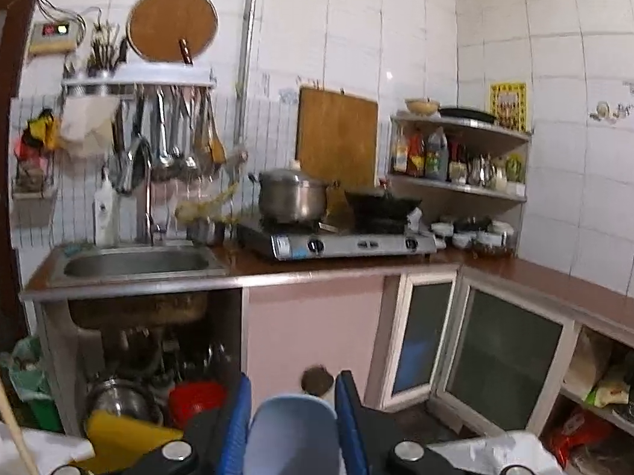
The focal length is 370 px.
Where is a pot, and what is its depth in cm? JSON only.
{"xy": [290, 197], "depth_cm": 120.9}
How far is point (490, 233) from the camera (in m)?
1.565
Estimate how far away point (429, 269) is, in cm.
132.9
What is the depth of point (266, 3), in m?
1.291
